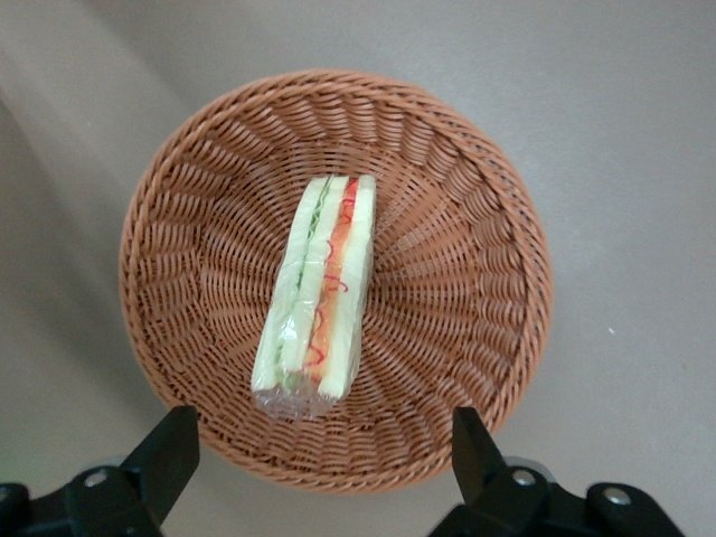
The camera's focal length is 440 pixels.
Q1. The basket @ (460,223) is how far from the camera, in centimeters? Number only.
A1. 31.1

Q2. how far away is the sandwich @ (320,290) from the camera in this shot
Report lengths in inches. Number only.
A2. 9.6

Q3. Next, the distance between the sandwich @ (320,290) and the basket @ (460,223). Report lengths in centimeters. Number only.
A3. 12.4

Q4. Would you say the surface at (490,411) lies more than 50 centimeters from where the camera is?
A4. No

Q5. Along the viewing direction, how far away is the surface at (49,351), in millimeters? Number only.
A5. 384

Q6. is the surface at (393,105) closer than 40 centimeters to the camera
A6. Yes

